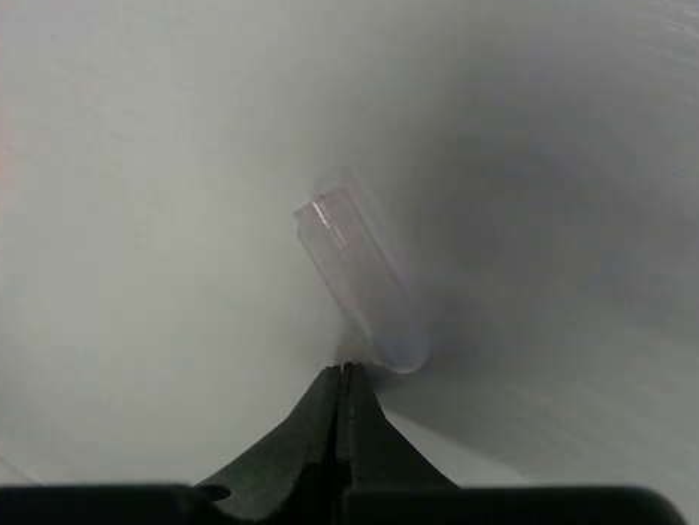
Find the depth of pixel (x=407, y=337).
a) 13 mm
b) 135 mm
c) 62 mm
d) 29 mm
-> b
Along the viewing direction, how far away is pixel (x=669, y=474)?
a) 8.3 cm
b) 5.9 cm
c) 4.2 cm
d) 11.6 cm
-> d
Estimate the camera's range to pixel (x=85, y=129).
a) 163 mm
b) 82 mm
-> a
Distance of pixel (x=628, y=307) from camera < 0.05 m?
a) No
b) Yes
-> a
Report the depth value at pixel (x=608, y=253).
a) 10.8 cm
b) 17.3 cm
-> a
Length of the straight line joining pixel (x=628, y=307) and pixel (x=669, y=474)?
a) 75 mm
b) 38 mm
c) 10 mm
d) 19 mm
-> b
